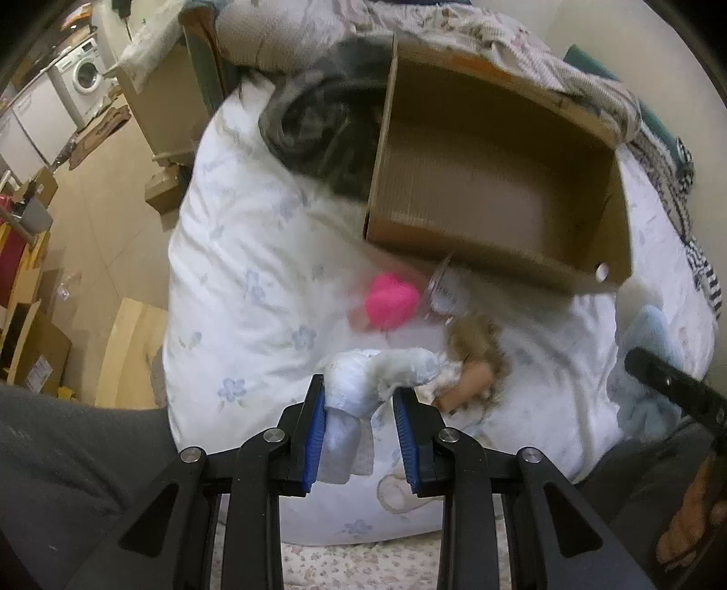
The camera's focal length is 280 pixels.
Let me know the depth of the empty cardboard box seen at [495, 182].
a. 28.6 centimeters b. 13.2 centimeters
a
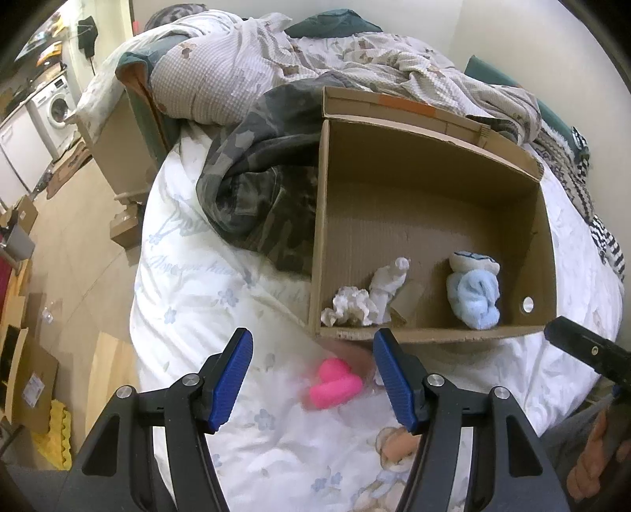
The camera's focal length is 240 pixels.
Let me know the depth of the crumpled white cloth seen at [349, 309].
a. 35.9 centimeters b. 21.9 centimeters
b
